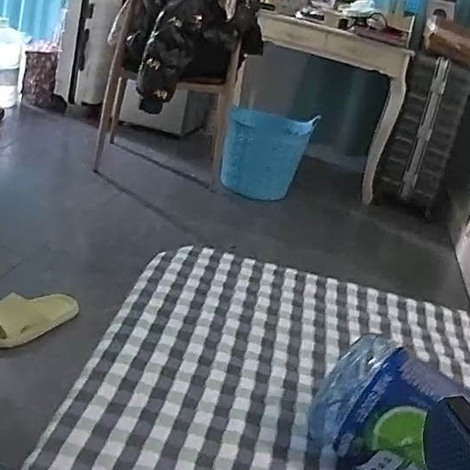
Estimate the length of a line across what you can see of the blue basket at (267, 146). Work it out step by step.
Physical span ≈ 29.1 cm
Opposite edges: (225, 148), (300, 160)
Span in pixels = √((300 − 225)² + (160 − 148)²) = 76 px
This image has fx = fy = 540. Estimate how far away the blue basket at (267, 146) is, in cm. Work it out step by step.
Distance from the camera = focal length × physical span ÷ span in pixels = 540 × 29.1 ÷ 76 = 206.8 cm
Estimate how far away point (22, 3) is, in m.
3.005
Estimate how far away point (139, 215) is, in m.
1.743
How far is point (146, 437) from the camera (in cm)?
27.0
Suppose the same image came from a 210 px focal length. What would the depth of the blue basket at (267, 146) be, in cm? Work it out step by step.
Distance from the camera = focal length × physical span ÷ span in pixels = 210 × 29.1 ÷ 76 = 80.4 cm
